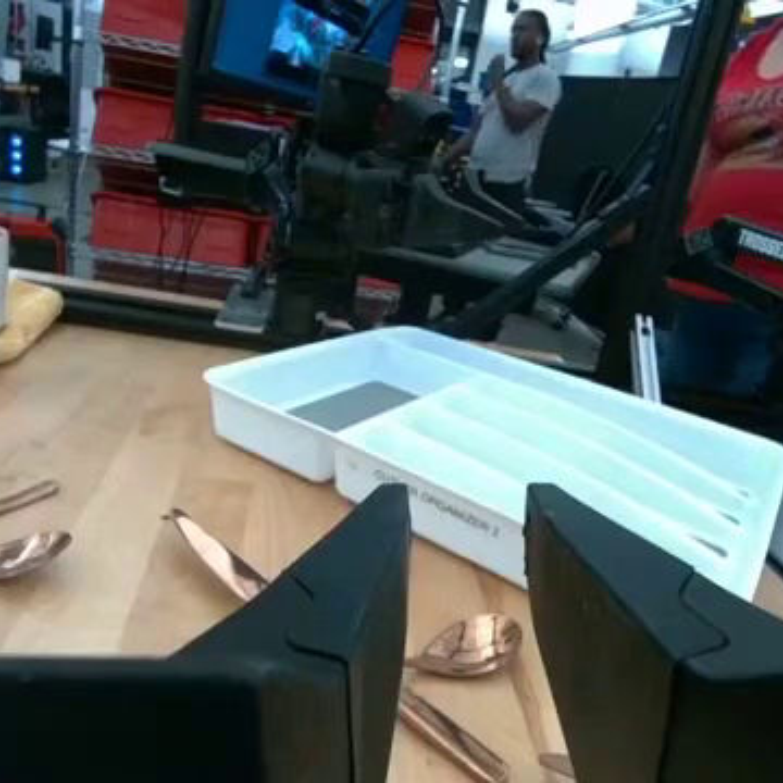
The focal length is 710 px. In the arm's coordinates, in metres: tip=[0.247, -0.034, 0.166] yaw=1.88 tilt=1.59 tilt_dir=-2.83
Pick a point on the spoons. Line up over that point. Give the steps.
Spoons: at (466, 644)
Going straight down, the gripper lands: below the picture
Offset right in the picture ≈ 0.051 m
Offset up in the picture ≈ 0.204 m
Picture right, in the arm's axes = (cos(yaw), sin(yaw)) = (cos(1.88), sin(1.88)) = (-0.304, 0.953)
Picture up, in the arm's axes = (-sin(yaw), cos(yaw)) = (-0.953, -0.304)
Move = offset right × picture right + offset up × picture up = 0.051 × (-0.304, 0.953) + 0.204 × (-0.953, -0.304) = (-0.210, -0.013) m
Target = tip + move = (0.247, -0.034) + (-0.210, -0.013) = (0.037, -0.047) m
Length of the move = √((-0.210)² + (-0.013)²) = 0.210 m
Lined up before the move (within 0.02 m)? 0.210 ≥ 0.02, so no
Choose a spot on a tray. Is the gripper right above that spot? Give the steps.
Tray: at (510, 446)
Going straight down, the gripper lands: below the picture
Offset right in the picture ≈ 0.096 m
Offset up in the picture ≈ 0.415 m
Picture right, in the arm's axes = (cos(yaw), sin(yaw)) = (cos(1.88), sin(1.88)) = (-0.304, 0.953)
Picture up, in the arm's axes = (-sin(yaw), cos(yaw)) = (-0.953, -0.304)
Move = offset right × picture right + offset up × picture up = 0.096 × (-0.304, 0.953) + 0.415 × (-0.953, -0.304) = (-0.425, -0.035) m
Target = tip + move = (0.247, -0.034) + (-0.425, -0.035) = (-0.178, -0.069) m
Length of the move = √((-0.425)² + (-0.035)²) = 0.426 m
Lined up (within 0.02 m)? 0.426 ≥ 0.02, so no
